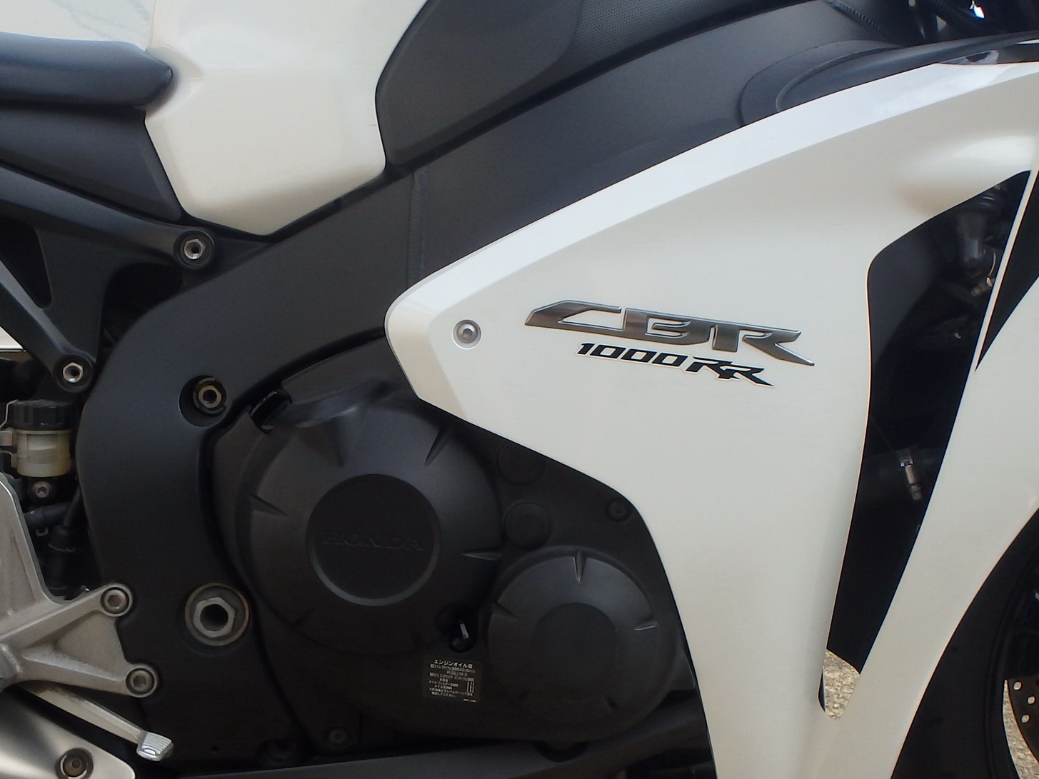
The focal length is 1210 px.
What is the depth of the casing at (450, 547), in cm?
84.1
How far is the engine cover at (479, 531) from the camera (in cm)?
84.1
